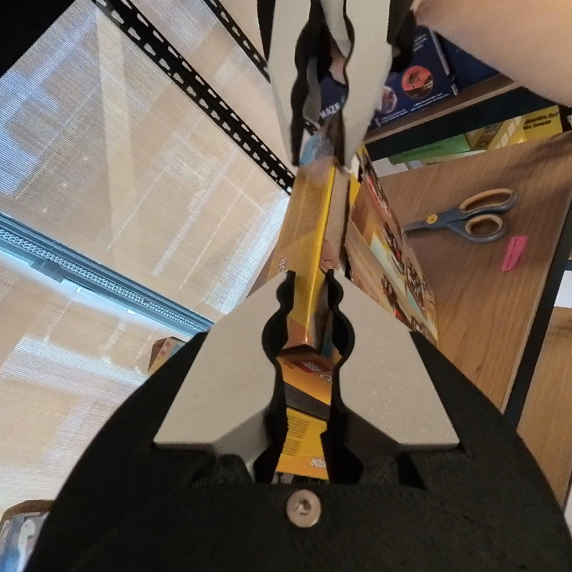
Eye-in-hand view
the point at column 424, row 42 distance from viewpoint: 21.3 in
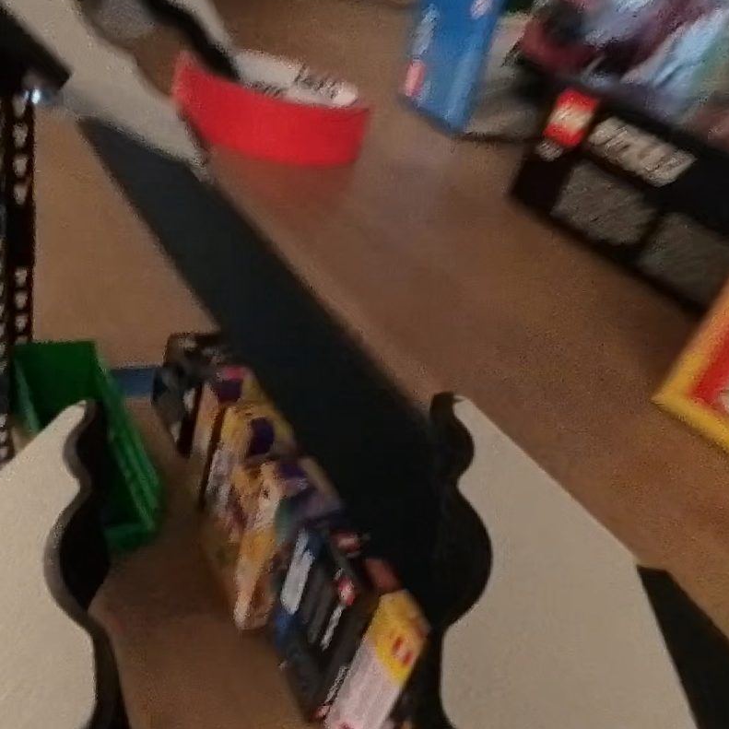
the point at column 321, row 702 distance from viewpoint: 25.5 in
